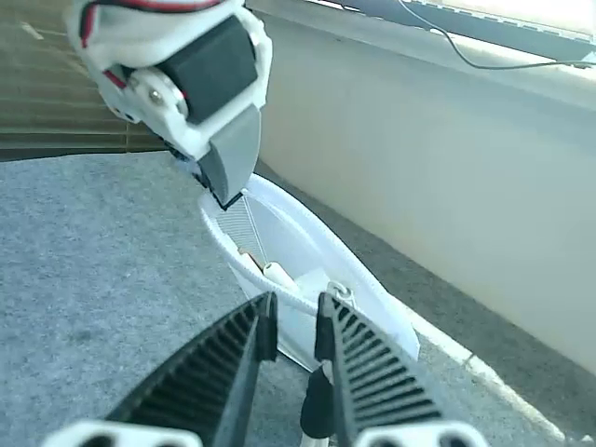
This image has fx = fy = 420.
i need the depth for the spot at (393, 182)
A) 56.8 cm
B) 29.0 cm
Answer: A)
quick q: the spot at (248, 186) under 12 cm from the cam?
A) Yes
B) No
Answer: B)
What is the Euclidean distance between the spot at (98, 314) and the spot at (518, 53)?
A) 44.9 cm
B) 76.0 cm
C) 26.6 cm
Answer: A)
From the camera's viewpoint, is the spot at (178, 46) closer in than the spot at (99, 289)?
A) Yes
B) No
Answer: A)
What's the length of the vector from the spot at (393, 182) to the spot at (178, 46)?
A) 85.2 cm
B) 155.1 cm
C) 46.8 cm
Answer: C)
